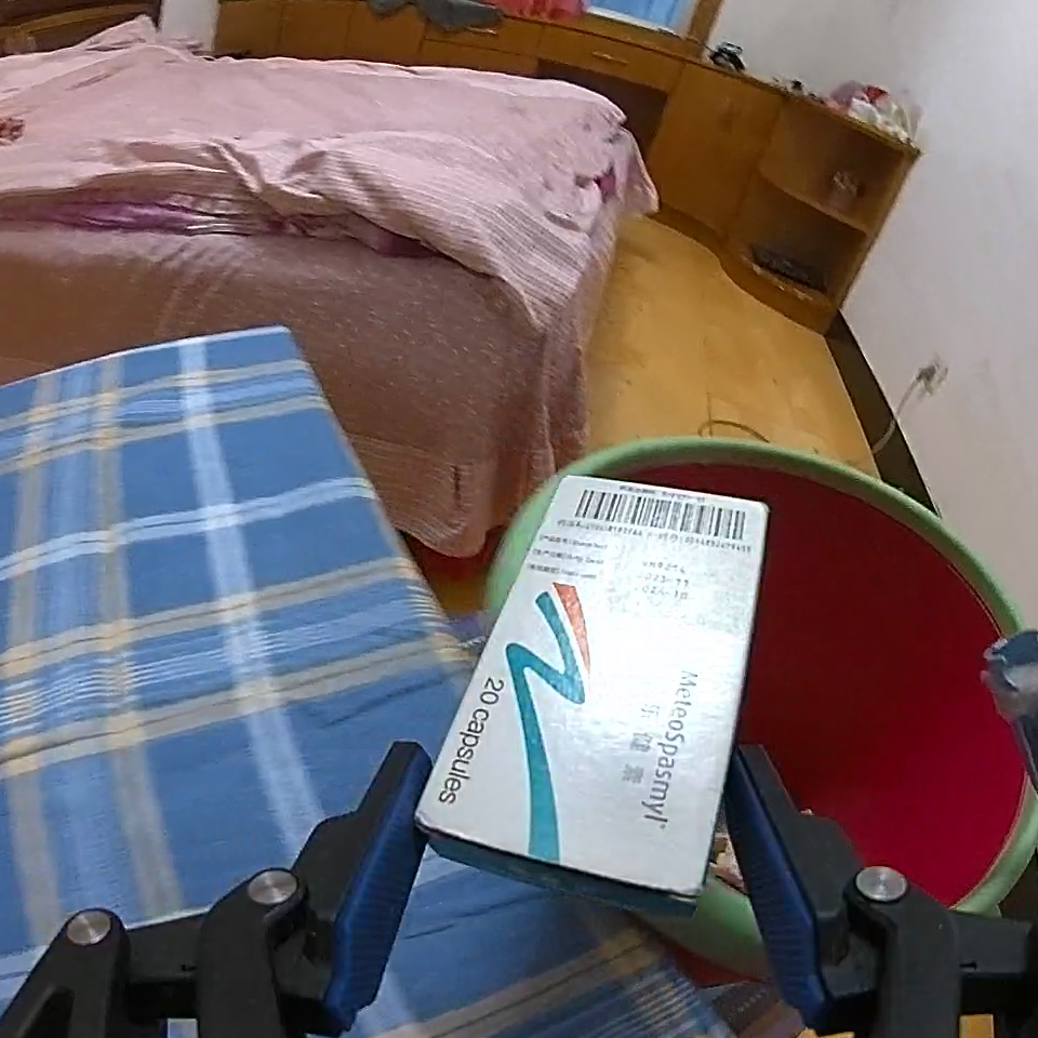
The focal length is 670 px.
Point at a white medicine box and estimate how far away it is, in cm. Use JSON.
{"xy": [614, 694], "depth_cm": 11.7}
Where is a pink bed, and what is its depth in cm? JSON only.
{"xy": [248, 196], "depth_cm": 61.2}
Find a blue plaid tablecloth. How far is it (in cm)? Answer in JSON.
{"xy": [54, 684], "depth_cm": 16.4}
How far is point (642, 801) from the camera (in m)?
0.104
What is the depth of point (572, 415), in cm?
76.8
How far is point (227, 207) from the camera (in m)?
0.619
